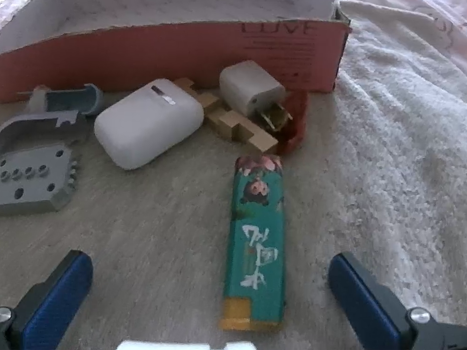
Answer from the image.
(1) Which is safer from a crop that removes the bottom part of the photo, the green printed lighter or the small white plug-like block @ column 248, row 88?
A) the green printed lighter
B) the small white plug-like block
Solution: B
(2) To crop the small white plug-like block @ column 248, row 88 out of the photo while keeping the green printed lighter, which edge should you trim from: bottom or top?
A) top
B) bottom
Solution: A
